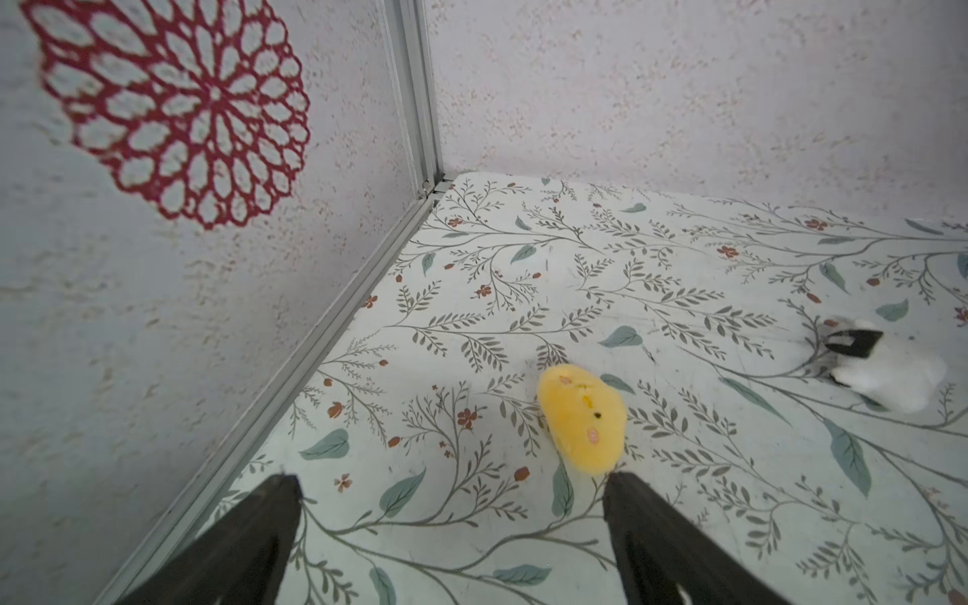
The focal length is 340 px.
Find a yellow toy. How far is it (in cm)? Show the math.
Position in the image: (583, 406)
Edges: (549, 430), (623, 403)
Size in the image = sqrt((623 - 549)**2 + (430 - 403)**2) = 79 px
Physical size ~ 4.7 cm
Depth = focal length * physical size / size in the image = 340 * 4.7 / 79 = 20.2 cm
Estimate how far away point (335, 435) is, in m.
0.23
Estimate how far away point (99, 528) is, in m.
0.22
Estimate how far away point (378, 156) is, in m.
0.41
